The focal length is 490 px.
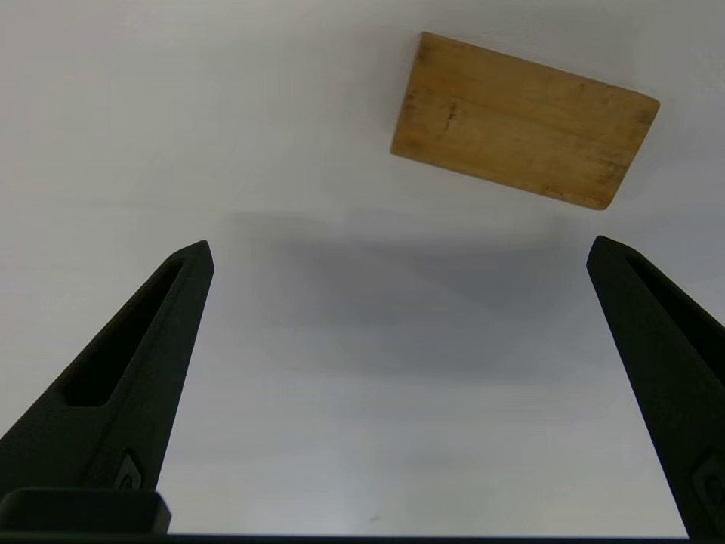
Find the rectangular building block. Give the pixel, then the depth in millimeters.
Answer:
(523, 121), 135 millimeters

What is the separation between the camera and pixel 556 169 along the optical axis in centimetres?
13.9

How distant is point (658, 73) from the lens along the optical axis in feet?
0.476

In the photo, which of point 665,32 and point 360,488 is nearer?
point 665,32

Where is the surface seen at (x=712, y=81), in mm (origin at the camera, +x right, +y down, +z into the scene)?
(104, -56, 146)

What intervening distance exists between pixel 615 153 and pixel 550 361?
8.5cm

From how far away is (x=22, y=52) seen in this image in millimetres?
148

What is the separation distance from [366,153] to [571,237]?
0.075m

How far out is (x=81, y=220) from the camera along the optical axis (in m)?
0.169

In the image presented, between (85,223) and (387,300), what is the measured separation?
111 millimetres

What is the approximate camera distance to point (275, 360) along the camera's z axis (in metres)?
0.192

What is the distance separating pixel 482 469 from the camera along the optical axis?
211 millimetres

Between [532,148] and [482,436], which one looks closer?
[532,148]

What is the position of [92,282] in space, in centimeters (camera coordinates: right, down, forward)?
(-10.0, 0.4, 17.8)

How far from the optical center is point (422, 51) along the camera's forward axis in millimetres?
129

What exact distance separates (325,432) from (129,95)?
147mm

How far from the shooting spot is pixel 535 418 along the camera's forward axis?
19.9 centimetres

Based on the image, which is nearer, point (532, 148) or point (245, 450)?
point (532, 148)
